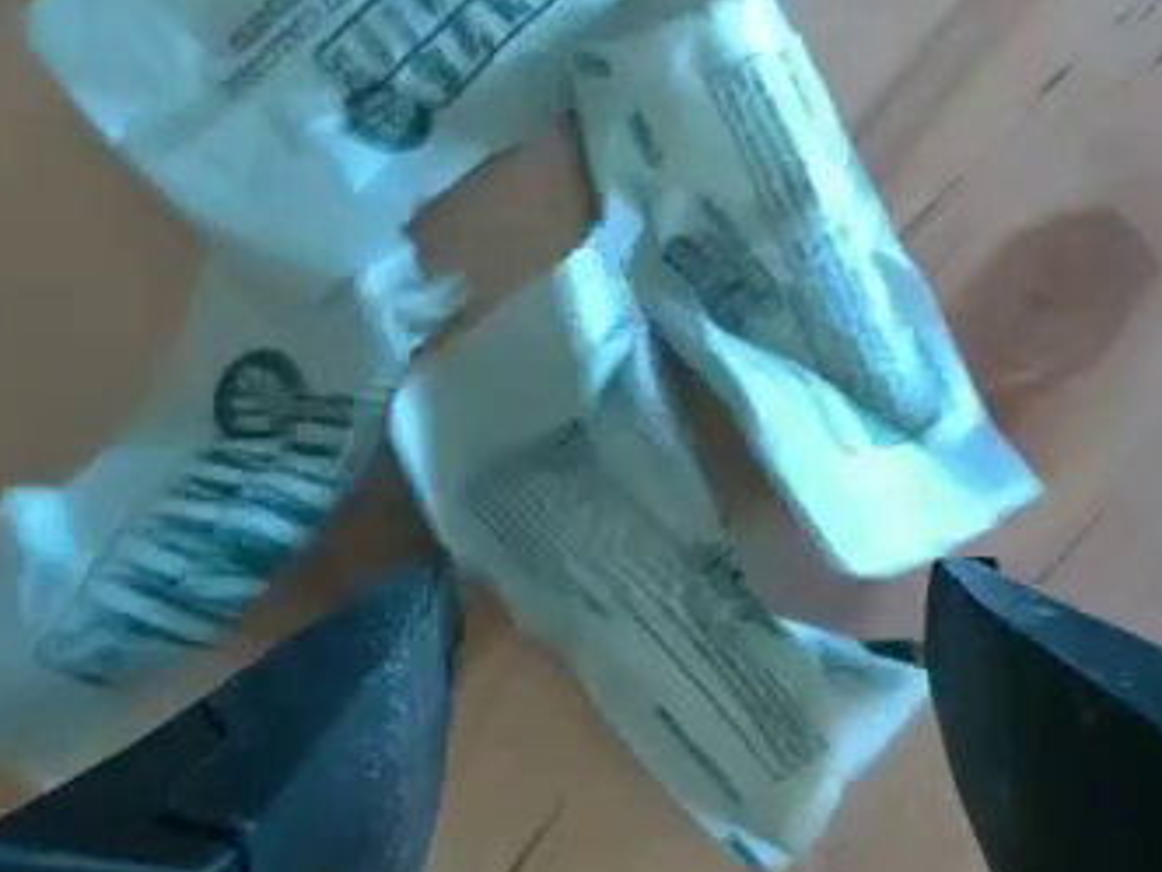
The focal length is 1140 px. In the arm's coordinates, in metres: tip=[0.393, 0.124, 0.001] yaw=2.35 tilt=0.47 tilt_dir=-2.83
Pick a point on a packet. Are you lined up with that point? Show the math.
Packet: pixel (754, 702)
Where the gripper would land: (708, 600)
Offset right in the picture: about 0.004 m
Offset up in the picture: about -0.009 m
Picture right, in the arm's axes = (cos(yaw), sin(yaw)) = (cos(2.35), sin(2.35)) = (-0.703, 0.711)
Picture up, in the arm's axes = (-sin(yaw), cos(yaw)) = (-0.711, -0.703)
Move = offset right * picture right + offset up * picture up = 0.004 * (-0.703, 0.711) + (-0.009) * (-0.711, -0.703) = (0.004, 0.009) m
New position = tip + move = (0.393, 0.124) + (0.004, 0.009) = (0.397, 0.133) m
Length of the move = sqrt(0.004^2 + 0.009^2) = 0.010 m
Lined up (within 0.02 m)? 0.010 < 0.02, so yes
